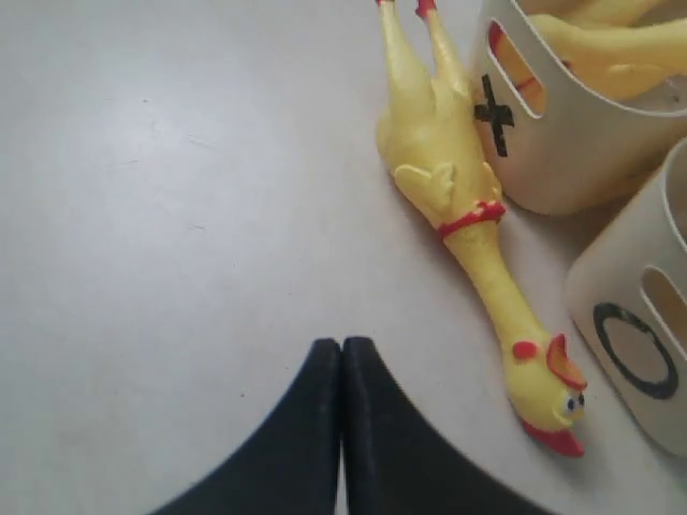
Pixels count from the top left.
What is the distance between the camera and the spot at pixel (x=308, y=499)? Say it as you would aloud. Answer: sixty-one millimetres
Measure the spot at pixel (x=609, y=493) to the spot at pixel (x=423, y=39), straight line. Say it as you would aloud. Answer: four hundred ten millimetres
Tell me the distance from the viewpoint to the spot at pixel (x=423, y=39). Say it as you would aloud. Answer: five hundred twenty millimetres
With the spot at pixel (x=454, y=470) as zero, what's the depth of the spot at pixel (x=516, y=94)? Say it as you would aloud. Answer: three hundred millimetres
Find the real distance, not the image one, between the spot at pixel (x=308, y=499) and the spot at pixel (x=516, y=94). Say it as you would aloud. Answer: three hundred fifty-five millimetres
